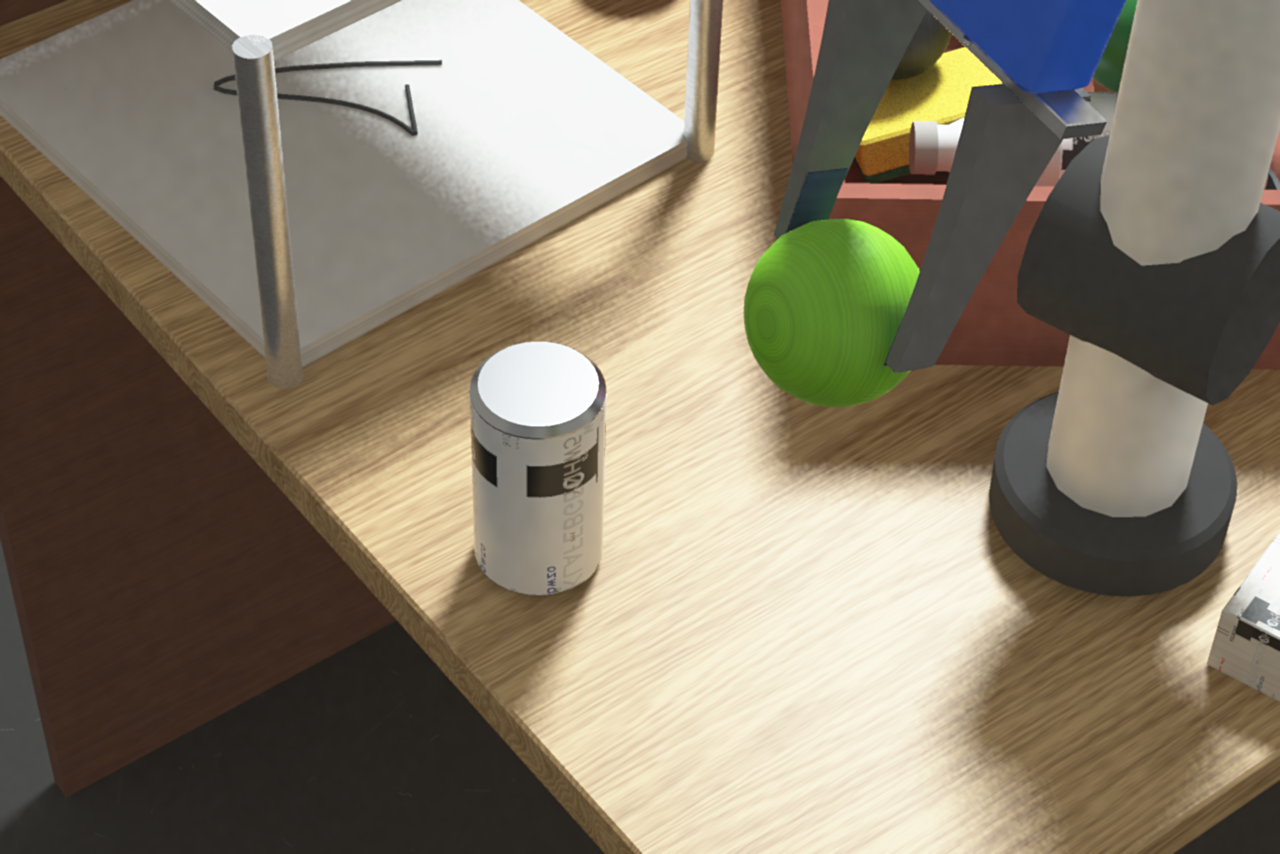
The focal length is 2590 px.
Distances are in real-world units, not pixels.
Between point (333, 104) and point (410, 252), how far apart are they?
0.470 ft

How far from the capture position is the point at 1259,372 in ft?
4.727

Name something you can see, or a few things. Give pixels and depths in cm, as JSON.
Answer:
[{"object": "can", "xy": [538, 467], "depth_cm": 124.0}]

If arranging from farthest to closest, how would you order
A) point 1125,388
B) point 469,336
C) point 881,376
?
point 469,336, point 1125,388, point 881,376

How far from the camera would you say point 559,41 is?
1.613 meters

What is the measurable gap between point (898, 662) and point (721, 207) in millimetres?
354

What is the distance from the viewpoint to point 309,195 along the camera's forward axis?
150.4cm

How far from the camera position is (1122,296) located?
1205mm

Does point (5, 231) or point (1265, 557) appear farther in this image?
point (5, 231)

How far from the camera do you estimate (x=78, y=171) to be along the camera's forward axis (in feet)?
4.971

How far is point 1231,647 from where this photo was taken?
1273 mm

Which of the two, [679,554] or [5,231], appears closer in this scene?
[679,554]

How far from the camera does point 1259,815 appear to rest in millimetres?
2162

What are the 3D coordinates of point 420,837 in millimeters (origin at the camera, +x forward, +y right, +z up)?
(2124, -180, -337)

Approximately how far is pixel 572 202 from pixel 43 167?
0.317 meters

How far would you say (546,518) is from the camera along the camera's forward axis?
1.266m

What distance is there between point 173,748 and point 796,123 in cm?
92.7

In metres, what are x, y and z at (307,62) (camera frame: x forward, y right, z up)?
(1.592, -0.204, 0.224)
